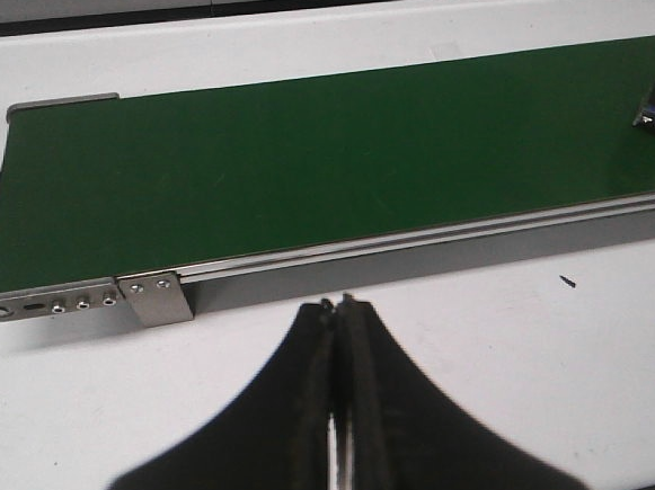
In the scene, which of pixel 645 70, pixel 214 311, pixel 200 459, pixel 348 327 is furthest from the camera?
pixel 645 70

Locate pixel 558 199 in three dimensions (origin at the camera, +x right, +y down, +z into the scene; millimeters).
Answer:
(155, -30, 372)

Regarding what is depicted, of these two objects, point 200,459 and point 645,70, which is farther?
point 645,70

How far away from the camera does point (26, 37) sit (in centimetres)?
53.7

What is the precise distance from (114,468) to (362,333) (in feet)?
1.02

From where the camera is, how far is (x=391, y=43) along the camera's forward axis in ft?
1.81

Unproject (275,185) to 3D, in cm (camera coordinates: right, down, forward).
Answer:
(-3.5, -4.0, 37.3)

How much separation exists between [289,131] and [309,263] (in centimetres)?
10.2

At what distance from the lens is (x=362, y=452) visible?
2.47 inches

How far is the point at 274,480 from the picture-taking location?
2.21 inches

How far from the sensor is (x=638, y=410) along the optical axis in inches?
14.78

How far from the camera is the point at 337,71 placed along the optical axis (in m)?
0.53

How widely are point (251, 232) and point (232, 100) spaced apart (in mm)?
118

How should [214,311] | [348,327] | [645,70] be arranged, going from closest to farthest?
[348,327] → [214,311] → [645,70]

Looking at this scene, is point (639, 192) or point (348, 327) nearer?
point (348, 327)

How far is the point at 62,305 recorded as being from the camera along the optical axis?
0.34 metres

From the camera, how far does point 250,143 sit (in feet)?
1.28

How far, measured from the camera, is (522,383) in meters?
0.38

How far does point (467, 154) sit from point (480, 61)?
0.10 meters

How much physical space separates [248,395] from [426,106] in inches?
14.50

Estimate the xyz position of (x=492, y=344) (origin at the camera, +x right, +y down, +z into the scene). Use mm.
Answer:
(116, 70, 396)

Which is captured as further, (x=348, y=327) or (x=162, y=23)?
(x=162, y=23)

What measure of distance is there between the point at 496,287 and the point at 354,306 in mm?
334
